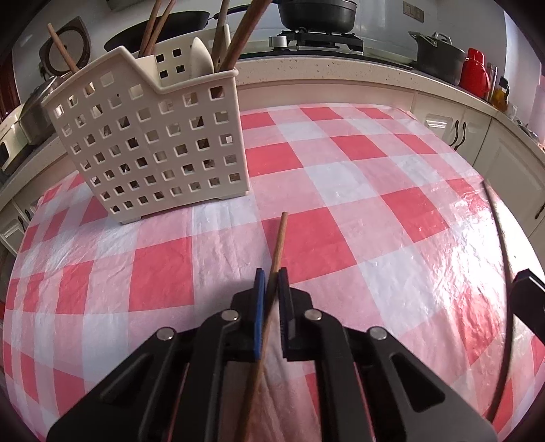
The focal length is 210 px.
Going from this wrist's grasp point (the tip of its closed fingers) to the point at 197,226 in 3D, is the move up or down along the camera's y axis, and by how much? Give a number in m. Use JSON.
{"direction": "up", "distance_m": 0.033}

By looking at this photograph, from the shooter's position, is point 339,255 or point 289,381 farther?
point 339,255

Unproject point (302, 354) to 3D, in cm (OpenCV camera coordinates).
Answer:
(1.2, 4.9, 6.7)

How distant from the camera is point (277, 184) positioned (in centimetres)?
19.3

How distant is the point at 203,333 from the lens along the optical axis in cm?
6.7

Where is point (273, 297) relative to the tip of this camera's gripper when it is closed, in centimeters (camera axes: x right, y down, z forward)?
(0.1, 1.0, -0.8)

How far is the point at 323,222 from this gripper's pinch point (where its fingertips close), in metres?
0.06

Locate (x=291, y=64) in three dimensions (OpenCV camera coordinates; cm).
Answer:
(3.2, -25.0, 26.1)

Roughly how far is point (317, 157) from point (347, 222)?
0.10m

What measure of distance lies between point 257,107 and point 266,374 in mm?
367

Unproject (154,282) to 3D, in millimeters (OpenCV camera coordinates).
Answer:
(-86, 44, 134)

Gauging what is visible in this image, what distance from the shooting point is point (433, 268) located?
125 millimetres

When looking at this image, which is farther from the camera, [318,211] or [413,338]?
[318,211]

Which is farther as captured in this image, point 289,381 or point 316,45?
point 316,45

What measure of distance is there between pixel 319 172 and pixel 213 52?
157 mm

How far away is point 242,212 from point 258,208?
0.01 metres

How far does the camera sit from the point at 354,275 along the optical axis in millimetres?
130

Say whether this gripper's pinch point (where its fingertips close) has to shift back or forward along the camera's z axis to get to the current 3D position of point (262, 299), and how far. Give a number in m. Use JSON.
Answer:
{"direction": "back", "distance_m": 0.035}

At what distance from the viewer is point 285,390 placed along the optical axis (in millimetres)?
87

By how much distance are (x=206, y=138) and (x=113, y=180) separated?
8.8cm

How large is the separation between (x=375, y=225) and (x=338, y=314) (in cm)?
8.0

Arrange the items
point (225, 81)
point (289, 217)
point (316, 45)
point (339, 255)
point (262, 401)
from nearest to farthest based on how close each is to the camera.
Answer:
point (262, 401), point (225, 81), point (339, 255), point (289, 217), point (316, 45)

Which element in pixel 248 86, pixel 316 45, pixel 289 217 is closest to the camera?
pixel 289 217

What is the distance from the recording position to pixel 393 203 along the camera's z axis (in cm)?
17.0

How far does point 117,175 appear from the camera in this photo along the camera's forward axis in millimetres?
133

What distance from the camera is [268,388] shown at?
0.292ft

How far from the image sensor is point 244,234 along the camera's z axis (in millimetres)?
158
